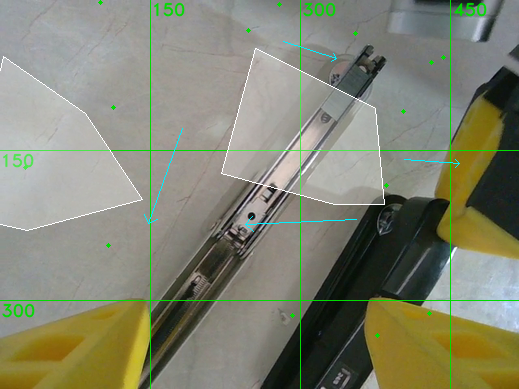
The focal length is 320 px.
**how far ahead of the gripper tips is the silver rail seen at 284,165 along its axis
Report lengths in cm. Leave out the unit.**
9.3

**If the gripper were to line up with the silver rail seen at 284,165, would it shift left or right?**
right

